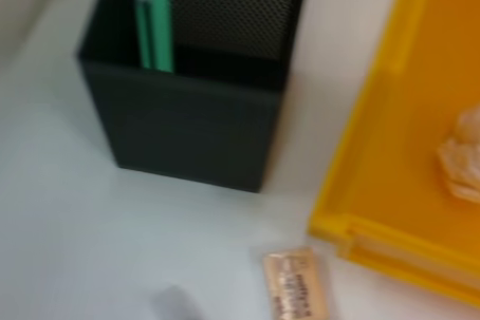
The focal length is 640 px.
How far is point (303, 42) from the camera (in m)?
0.333
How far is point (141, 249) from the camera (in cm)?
29.5
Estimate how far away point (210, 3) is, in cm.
28.8
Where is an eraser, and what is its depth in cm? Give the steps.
Pixel: (295, 286)
Edges: (270, 293), (321, 283)
Span in pixels = √((321 − 270)² + (293 − 283)²) = 52 px
True span ≈ 2.2 cm
Distance from the camera = focal length × true span ÷ span in pixels = 640 × 2.2 ÷ 52 = 27.1 cm
